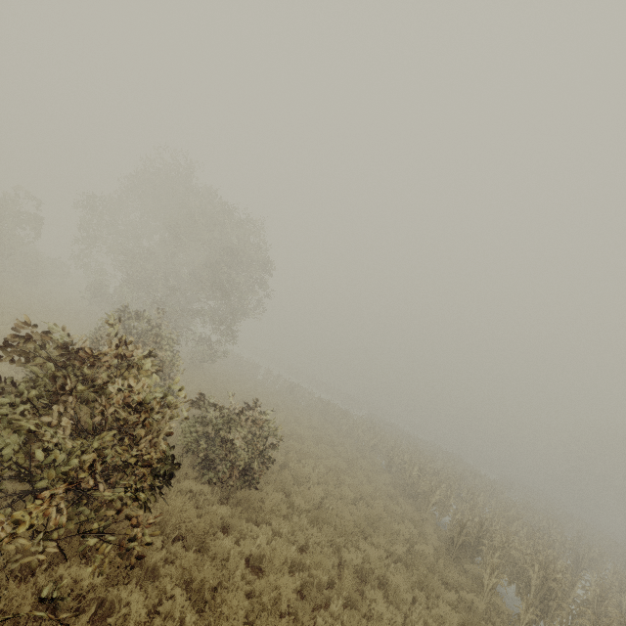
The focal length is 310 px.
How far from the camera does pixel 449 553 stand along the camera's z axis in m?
11.5

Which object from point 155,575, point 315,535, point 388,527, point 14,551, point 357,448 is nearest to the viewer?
point 14,551

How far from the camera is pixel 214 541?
23.0 ft

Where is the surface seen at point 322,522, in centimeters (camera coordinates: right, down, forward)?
(28, 636, 949)

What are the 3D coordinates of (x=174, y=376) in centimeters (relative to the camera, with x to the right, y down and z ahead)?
(-492, 224, 1112)

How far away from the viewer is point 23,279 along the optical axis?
974 inches

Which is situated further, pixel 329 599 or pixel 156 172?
pixel 156 172

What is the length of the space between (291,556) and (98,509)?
179 inches

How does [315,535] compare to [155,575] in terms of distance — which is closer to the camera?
[155,575]

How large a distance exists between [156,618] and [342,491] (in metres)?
9.13

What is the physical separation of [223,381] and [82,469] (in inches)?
745

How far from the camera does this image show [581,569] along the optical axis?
54.5 feet

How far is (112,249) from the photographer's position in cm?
2494

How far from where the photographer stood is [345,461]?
17.6 meters

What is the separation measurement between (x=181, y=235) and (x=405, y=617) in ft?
72.1

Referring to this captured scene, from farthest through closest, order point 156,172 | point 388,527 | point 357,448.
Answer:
1. point 156,172
2. point 357,448
3. point 388,527

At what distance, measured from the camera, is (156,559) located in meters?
5.57

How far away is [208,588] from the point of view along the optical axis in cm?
545

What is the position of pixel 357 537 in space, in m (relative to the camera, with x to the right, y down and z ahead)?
(1.34, 6.77, 9.45)

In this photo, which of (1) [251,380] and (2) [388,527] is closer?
(2) [388,527]

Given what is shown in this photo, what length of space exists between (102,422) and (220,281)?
15.4 meters
